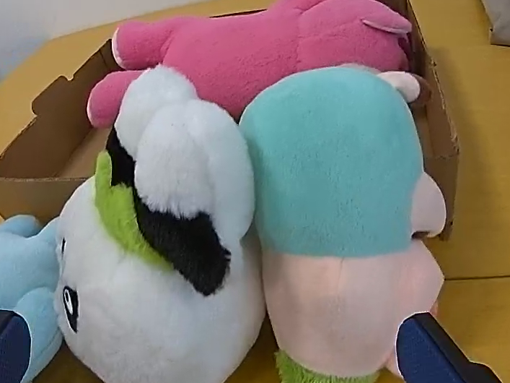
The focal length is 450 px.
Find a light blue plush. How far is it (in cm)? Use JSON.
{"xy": [329, 199], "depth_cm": 19.8}
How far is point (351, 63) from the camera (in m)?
0.381
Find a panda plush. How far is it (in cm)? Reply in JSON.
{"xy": [161, 287], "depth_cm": 21.4}
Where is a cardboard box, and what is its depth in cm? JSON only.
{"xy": [45, 164], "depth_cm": 50.4}
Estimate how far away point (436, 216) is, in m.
0.210
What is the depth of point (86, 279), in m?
0.232
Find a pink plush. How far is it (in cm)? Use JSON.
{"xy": [333, 20], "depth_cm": 39.3}
